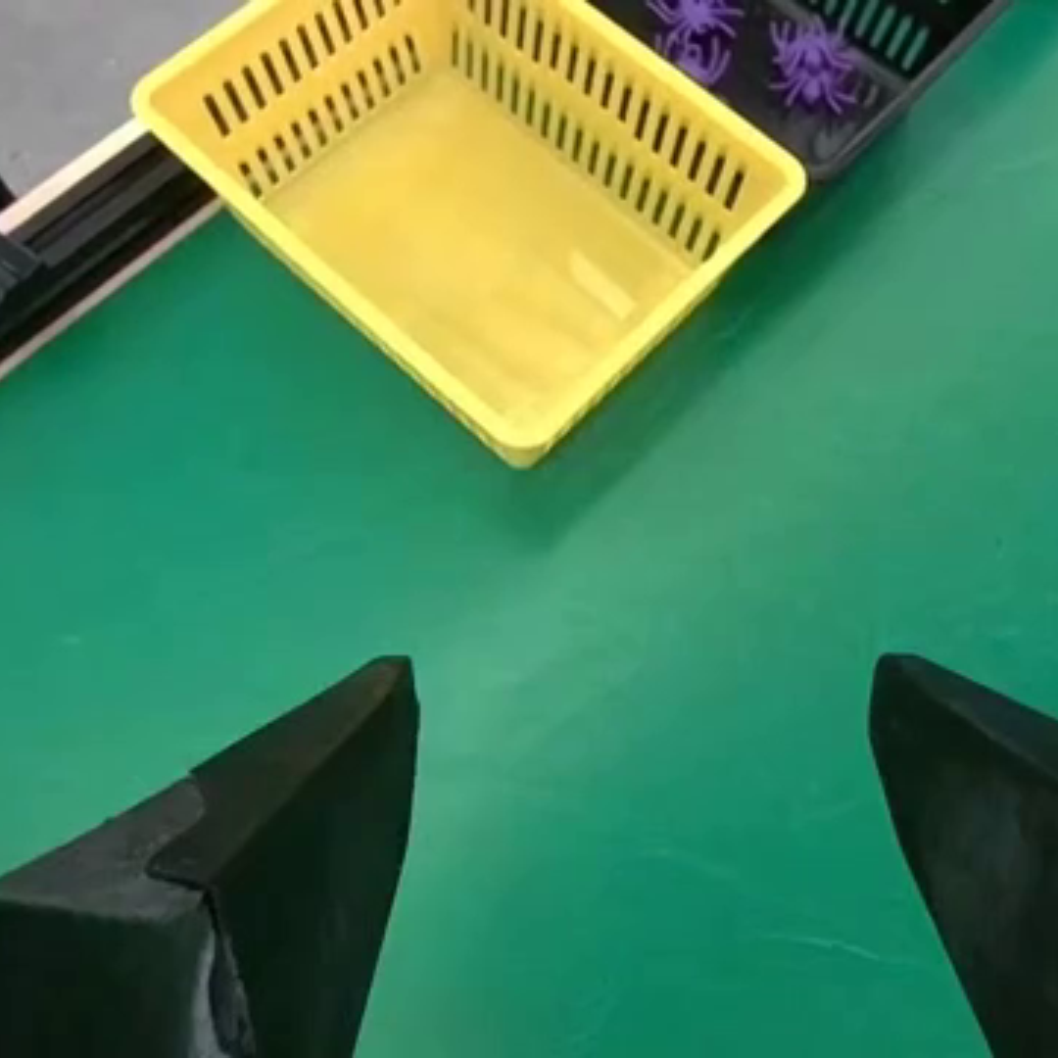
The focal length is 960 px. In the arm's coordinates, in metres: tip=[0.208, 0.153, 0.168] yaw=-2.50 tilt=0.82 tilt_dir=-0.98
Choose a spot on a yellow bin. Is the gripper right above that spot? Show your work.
Yellow bin: pixel (471, 210)
Going straight down, the gripper lands at: (572, 881)
Offset right in the image ≈ -0.032 m
Offset up in the image ≈ 0.198 m
Image right, in the arm's axes = (cos(yaw), sin(yaw)) = (cos(-2.50), sin(-2.50)) = (-0.801, -0.598)
Image up, in the arm's axes = (-sin(yaw), cos(yaw)) = (0.598, -0.801)
Move = offset right * image right + offset up * image up = -0.032 * (-0.801, -0.598) + 0.198 * (0.598, -0.801) = (0.144, -0.139) m
Goal = tip + move = (0.208, 0.153) + (0.144, -0.139) = (0.352, 0.014) m
Distance to move = sqrt(0.144^2 + (-0.139)^2) = 0.200 m
Lined up (within 0.02 m)? 0.200 >= 0.02, so no
